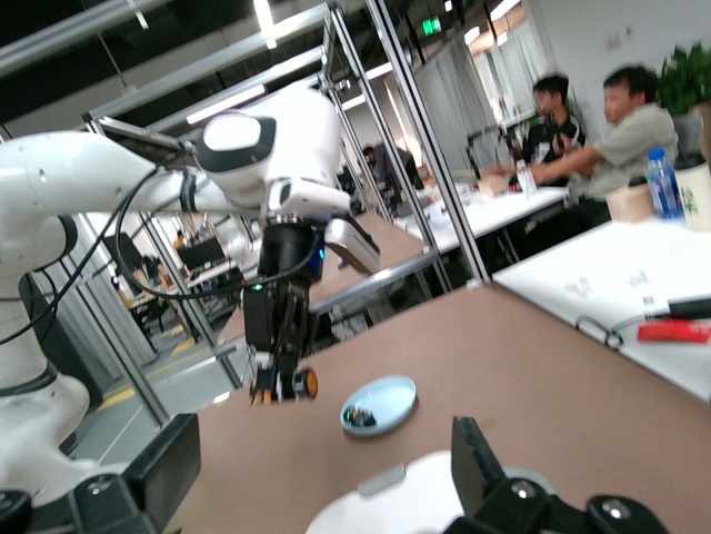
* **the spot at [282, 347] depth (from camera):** 48.6 centimeters
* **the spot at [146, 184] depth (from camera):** 56.8 centimeters
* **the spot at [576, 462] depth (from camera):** 62.2 centimeters
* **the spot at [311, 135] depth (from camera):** 52.2 centimeters
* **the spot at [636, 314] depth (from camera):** 89.7 centimeters
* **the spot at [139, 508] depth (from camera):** 10.9 centimeters
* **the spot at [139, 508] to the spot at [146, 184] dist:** 54.0 centimeters
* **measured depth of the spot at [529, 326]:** 103.1 centimeters
